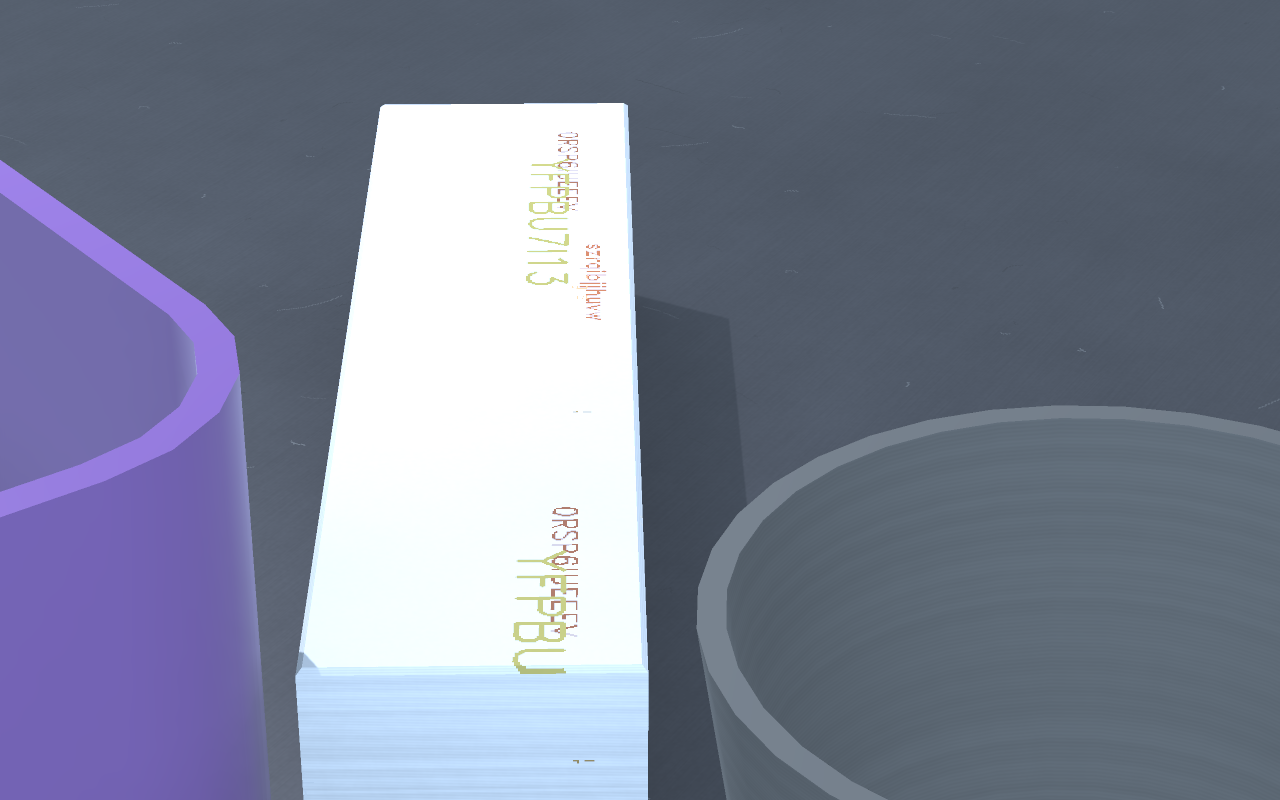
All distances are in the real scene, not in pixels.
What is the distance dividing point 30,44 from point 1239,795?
1.309 feet

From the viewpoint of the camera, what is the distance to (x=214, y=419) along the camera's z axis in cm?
35.2

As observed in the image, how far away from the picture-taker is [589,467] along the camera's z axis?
0.420m

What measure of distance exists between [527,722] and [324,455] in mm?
132

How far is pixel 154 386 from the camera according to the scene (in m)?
0.385

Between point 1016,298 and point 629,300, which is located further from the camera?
point 1016,298

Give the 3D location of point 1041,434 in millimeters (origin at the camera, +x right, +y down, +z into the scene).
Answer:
(46, 4, 337)

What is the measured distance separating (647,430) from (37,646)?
18.3cm

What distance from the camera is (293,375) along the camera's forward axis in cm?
52.6

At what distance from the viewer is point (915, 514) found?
0.336m

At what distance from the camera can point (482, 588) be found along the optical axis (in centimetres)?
39.2

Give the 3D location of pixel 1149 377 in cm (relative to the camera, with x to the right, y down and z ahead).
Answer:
(9.1, -0.4, 52.5)

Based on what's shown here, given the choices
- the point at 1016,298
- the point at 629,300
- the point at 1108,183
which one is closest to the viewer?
the point at 629,300

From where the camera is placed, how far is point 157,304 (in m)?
0.377

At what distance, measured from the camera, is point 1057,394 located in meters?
0.520

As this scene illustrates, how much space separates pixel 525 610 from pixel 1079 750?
3.06 inches

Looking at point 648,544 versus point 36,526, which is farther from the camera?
point 648,544

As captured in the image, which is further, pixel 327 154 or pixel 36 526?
pixel 327 154

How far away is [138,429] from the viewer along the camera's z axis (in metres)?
0.393

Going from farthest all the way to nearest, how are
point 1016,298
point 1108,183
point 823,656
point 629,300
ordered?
point 1108,183
point 1016,298
point 629,300
point 823,656

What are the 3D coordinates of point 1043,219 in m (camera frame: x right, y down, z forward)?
(0.080, -0.036, 0.583)

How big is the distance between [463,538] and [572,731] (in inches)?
1.43

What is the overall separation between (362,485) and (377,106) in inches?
9.05
